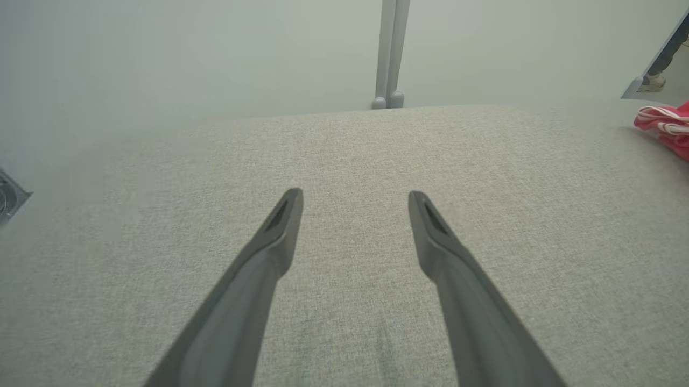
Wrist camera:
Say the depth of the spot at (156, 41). 48.4cm.
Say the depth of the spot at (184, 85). 54.6cm.
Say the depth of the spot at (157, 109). 56.6cm.
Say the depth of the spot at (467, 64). 66.7cm.
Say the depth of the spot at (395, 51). 60.6cm.
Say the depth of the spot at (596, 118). 36.2cm.
